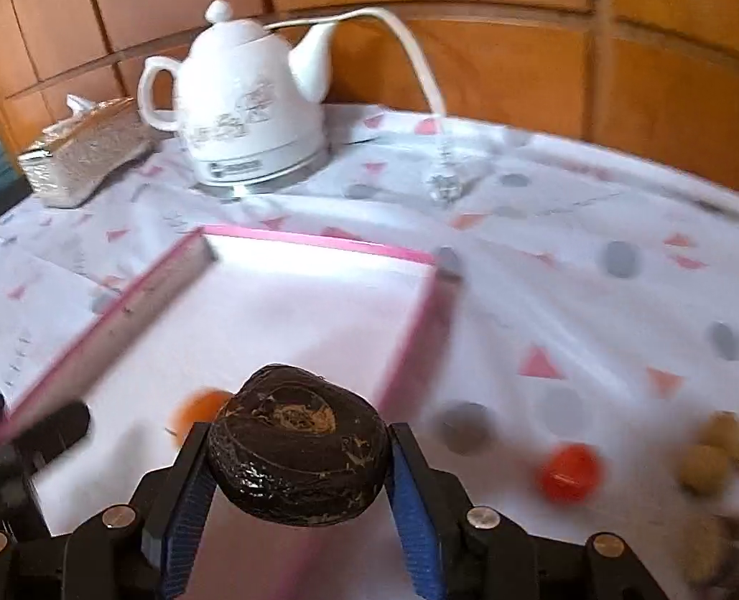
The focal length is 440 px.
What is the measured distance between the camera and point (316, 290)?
28.5cm

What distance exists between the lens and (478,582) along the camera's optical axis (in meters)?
0.07

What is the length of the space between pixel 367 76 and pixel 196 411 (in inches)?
16.82

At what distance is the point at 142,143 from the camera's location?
55.5 cm

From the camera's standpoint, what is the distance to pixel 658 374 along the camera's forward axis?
0.22 metres

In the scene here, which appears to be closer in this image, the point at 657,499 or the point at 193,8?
the point at 657,499

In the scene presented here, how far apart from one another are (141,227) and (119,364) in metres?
0.20

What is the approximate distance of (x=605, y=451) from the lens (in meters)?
0.19

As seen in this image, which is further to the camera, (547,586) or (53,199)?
(53,199)

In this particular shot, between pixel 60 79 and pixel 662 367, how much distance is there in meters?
1.11

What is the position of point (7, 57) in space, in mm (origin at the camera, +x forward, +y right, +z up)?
(741, -919, 674)

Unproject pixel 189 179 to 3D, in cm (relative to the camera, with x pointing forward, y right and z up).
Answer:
(47.1, -20.5, 14.3)

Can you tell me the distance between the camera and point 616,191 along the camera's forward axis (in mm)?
355

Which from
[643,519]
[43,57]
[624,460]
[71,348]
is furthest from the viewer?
[43,57]

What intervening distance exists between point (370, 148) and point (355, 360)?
0.960ft

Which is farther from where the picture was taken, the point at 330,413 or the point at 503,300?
the point at 503,300

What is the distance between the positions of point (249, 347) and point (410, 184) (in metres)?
0.22

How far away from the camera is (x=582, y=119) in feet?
1.26

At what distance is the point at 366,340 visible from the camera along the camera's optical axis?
249mm

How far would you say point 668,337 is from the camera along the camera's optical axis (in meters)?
0.24

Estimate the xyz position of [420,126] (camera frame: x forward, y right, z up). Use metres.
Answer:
(0.431, 0.057, 0.177)

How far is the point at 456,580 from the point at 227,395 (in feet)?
0.48

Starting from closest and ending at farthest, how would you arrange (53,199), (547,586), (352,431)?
(547,586), (352,431), (53,199)
